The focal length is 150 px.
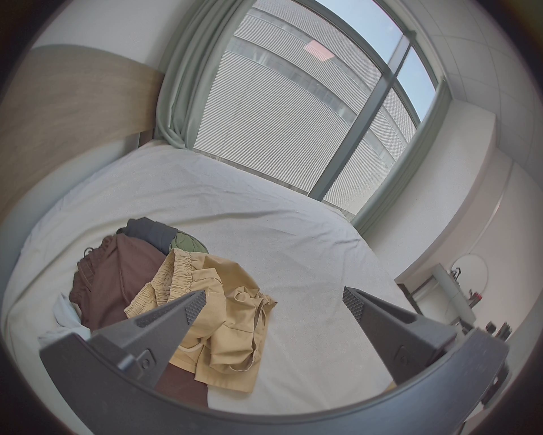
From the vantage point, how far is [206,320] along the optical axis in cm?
17.5

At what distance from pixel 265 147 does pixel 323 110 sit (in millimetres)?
633

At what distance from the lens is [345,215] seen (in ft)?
5.848

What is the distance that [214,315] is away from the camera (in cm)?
18.1

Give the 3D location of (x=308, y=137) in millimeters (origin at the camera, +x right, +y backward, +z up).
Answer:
(340, -1223, 734)

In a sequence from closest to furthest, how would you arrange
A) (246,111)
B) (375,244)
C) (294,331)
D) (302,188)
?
(294,331) → (246,111) → (302,188) → (375,244)

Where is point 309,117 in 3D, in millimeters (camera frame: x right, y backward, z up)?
(339, -1110, 875)

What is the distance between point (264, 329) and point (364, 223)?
1959 mm

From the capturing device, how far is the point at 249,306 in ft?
0.938

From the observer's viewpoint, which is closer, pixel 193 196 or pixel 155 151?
pixel 193 196

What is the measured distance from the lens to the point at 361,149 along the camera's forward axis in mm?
1291

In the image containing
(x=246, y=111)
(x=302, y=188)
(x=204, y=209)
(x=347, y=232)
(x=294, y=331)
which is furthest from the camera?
(x=302, y=188)

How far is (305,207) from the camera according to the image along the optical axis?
1.148 metres

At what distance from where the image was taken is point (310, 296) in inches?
18.09

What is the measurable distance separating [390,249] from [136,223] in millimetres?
2387

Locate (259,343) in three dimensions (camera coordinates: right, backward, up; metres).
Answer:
(-0.026, -0.268, -0.285)

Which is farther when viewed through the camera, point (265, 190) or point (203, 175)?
point (265, 190)

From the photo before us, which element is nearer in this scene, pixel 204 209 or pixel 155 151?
pixel 204 209

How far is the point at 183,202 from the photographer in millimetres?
514

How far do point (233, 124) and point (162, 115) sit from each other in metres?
0.532

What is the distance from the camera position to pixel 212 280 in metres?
0.223

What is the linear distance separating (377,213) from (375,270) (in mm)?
1160

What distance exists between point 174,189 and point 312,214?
90.4cm
